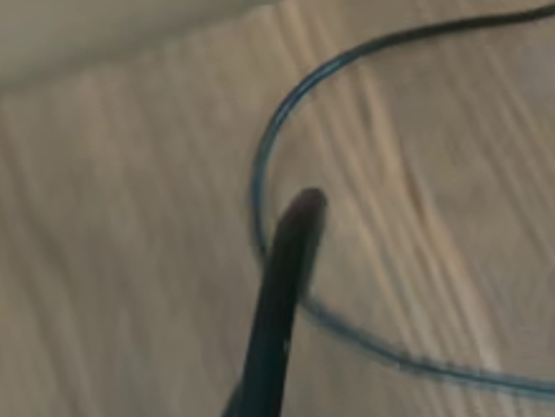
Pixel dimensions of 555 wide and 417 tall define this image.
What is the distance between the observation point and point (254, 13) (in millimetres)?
407

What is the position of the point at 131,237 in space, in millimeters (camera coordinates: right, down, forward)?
(-66, 13, 365)

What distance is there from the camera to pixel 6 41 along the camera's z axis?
1.218 feet

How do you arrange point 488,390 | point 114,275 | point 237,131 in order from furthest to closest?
point 237,131 → point 114,275 → point 488,390

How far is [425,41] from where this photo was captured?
0.40 m

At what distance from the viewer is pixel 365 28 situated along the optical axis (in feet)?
1.31

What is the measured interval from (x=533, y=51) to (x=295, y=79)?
0.11 m

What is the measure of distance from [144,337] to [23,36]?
0.481 ft

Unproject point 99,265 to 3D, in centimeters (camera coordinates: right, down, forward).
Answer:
(-8.0, 2.5, 36.1)

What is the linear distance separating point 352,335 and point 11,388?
0.15 metres

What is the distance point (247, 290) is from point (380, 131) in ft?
0.31

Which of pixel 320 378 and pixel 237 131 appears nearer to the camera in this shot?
pixel 320 378

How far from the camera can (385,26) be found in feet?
1.31

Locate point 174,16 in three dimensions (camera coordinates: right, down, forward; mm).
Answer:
(-50, -91, 399)

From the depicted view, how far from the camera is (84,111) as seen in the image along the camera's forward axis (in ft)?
1.28

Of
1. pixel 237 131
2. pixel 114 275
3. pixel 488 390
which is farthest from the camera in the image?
pixel 237 131

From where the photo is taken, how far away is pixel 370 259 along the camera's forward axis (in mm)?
356

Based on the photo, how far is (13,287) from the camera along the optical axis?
0.36 meters

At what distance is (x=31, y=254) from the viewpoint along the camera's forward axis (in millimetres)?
364

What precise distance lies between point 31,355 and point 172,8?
17.4 centimetres

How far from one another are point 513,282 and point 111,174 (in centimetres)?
18.5

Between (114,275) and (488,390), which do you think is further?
(114,275)

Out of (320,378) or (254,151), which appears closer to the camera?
(320,378)
